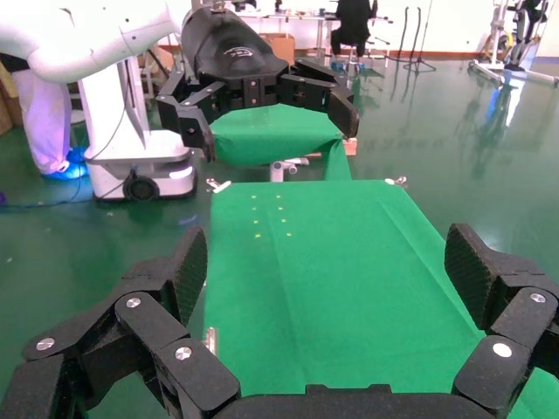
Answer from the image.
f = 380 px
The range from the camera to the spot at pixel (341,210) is 100.3 cm.
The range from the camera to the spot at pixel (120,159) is 186.3 cm.
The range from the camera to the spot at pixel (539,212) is 195.7 cm.
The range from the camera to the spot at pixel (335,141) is 147.2 cm.
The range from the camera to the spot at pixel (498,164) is 242.1 cm.
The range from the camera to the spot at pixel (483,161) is 247.3 cm.
